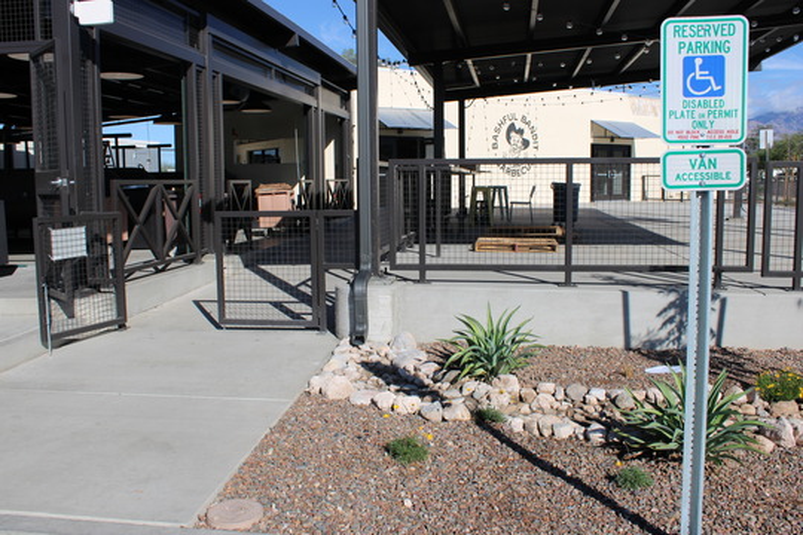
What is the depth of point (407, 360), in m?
6.164
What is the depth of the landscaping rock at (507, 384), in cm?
535.5
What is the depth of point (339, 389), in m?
5.387
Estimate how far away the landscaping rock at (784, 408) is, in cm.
485.5
